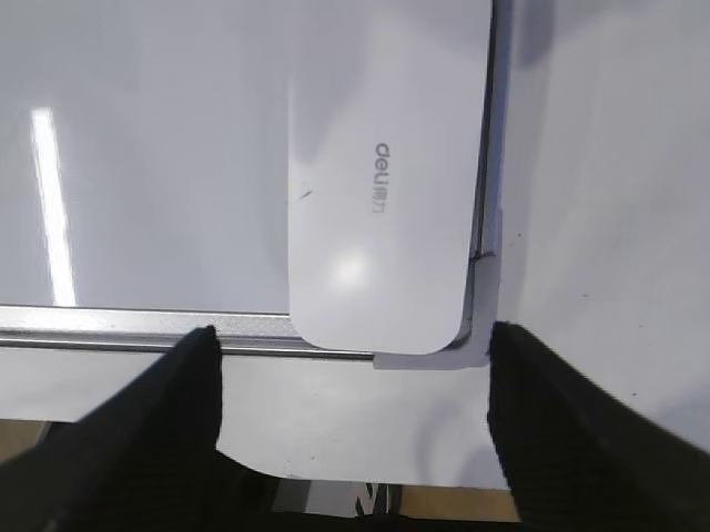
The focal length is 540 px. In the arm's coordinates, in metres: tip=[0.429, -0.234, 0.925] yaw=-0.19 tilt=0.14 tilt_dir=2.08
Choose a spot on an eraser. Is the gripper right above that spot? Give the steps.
Eraser: pixel (383, 188)
Going straight down, the gripper lands at: (366, 259)
Gap right in the image ~ 0.006 m
Gap up in the image ~ 0.023 m
Image right, in the arm's axes = (cos(yaw), sin(yaw)) = (cos(-0.19), sin(-0.19)) = (0.982, -0.189)
Image up, in the arm's axes = (-sin(yaw), cos(yaw)) = (0.189, 0.982)
Move = gap right * image right + gap up * image up = 0.006 * (0.982, -0.189) + 0.023 * (0.189, 0.982) = (0.010, 0.021) m
Goal = tip + move = (0.429, -0.234) + (0.010, 0.021) = (0.439, -0.213) m
Distance to move = sqrt(0.010**2 + 0.021**2) = 0.023 m
Lined up (within 0.02 m)? 0.023 >= 0.02, so no
